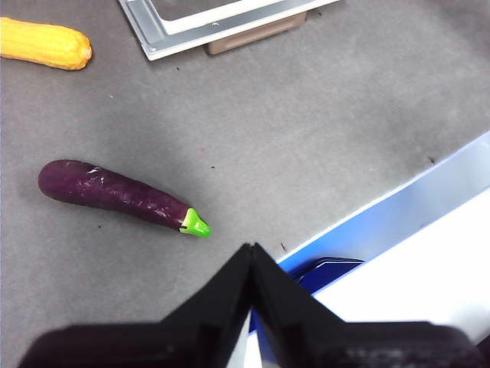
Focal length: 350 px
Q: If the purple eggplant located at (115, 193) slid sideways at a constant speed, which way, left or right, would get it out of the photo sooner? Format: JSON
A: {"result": "left"}
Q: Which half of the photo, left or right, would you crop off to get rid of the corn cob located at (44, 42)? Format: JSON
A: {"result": "left"}
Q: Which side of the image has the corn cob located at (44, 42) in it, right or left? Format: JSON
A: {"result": "left"}
